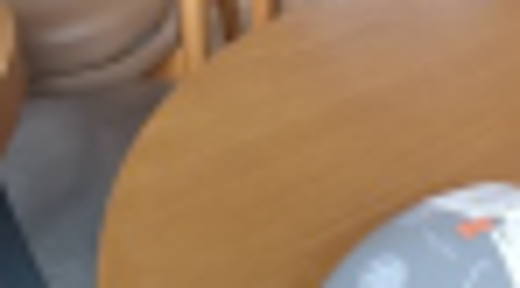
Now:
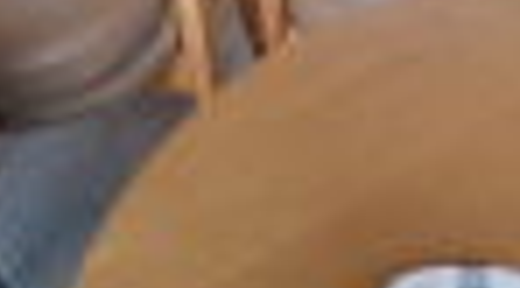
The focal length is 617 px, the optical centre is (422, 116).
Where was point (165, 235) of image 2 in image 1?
[202, 117]
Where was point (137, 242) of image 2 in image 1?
[181, 120]
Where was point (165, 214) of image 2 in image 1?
[202, 105]
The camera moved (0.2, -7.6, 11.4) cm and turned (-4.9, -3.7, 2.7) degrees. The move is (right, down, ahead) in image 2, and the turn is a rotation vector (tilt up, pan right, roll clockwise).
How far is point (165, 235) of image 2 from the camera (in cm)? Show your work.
Match in image 1: (202, 117)
Lens distortion: too large to triangulate
Depth by eye ≈ 24.9 cm
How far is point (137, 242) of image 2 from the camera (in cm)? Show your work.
Match in image 1: (181, 120)
Lens distortion: too large to triangulate
Depth by eye ≈ 24.5 cm
